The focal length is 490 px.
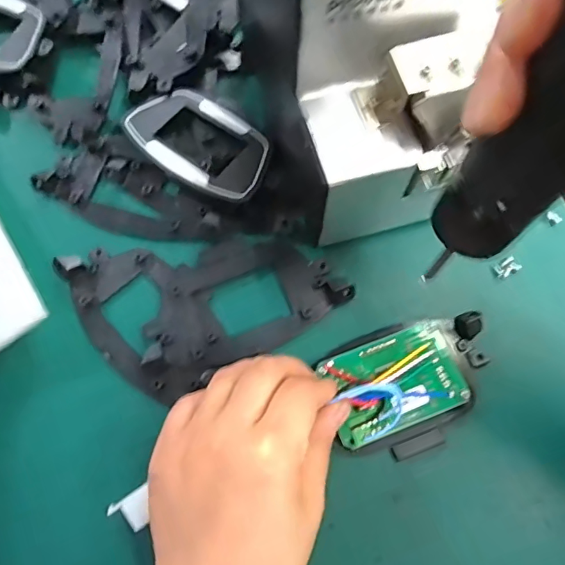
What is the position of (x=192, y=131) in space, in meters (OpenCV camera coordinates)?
(-0.061, -0.103, 0.335)

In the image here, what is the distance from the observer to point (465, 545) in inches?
10.12

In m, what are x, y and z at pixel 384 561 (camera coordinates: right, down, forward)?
(0.053, 0.145, 0.254)

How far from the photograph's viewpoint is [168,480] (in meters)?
0.219

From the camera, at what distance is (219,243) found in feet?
1.009

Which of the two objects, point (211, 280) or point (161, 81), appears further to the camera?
point (161, 81)

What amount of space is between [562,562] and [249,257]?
0.235m

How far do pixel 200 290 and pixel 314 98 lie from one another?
0.416 feet

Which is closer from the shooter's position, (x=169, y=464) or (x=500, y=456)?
(x=169, y=464)

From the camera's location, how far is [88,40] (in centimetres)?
35.6

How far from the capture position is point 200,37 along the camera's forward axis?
341 millimetres

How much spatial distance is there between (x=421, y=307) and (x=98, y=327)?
7.63 inches

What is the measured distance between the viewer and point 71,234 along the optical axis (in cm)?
31.1

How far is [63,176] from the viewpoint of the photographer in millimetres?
324

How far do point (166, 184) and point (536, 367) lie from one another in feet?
0.828

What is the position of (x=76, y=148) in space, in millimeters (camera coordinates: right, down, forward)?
(-138, -90, 330)

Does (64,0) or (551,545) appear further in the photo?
(64,0)

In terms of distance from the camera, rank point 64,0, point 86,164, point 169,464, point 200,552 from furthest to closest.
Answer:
point 64,0, point 86,164, point 169,464, point 200,552

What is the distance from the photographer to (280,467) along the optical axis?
0.661 feet

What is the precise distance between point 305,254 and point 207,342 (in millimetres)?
80

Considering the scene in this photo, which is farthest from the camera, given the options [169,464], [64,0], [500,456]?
[64,0]

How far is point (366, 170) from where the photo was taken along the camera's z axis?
9.69 inches

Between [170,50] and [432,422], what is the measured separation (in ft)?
0.973
